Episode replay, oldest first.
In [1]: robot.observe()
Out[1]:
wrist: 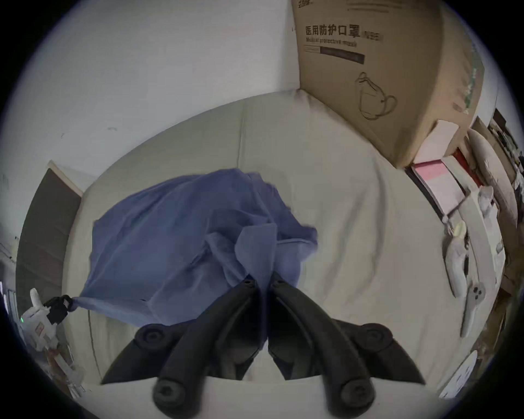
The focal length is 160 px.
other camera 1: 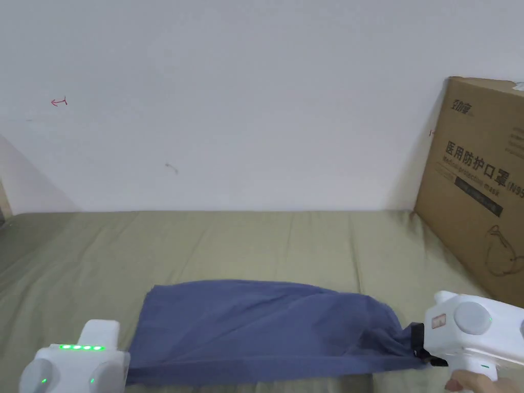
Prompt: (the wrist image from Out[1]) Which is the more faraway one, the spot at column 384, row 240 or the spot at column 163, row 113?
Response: From the camera's viewpoint, the farther of the spot at column 384, row 240 and the spot at column 163, row 113 is the spot at column 163, row 113.

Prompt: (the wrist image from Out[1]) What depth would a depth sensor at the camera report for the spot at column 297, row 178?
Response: The range from the camera to the spot at column 297, row 178 is 11.4 inches.

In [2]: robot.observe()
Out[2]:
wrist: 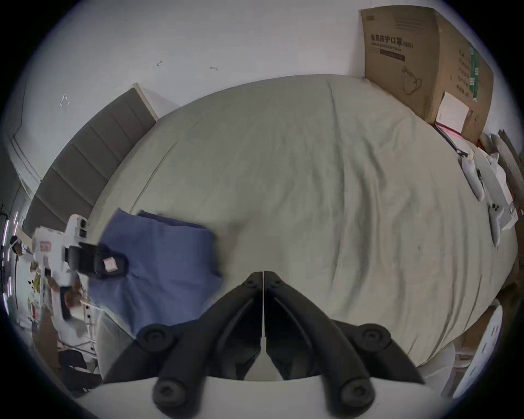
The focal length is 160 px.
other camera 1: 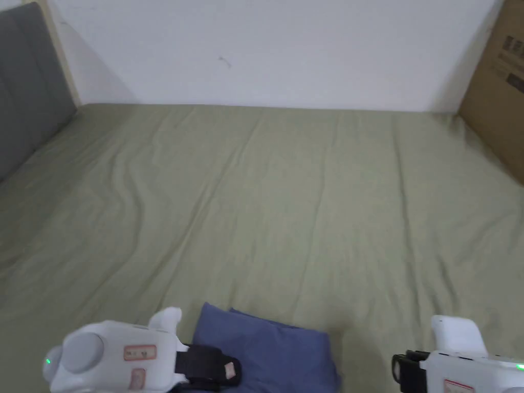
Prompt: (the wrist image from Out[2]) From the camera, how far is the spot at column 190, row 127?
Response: The distance between the lens and the spot at column 190, row 127 is 19.7 inches.

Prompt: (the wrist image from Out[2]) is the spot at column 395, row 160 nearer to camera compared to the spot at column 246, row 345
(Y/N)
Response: N

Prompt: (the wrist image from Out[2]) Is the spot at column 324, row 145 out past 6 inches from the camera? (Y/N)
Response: Y

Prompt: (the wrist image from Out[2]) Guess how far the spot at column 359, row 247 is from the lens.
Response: From where the picture was taken, the spot at column 359, row 247 is about 6.6 inches away.

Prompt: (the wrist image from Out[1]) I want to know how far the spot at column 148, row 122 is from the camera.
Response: The photo places the spot at column 148, row 122 at a depth of 20.3 inches.

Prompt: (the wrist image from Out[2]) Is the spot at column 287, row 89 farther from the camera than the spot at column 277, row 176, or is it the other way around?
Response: In terms of distance to the camera, between the spot at column 287, row 89 and the spot at column 277, row 176 the larger belongs to the spot at column 287, row 89.

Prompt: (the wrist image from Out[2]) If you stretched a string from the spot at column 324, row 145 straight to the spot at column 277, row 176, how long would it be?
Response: The estimated distance from the spot at column 277, row 176 to the spot at column 324, row 145 is 4.9 inches.

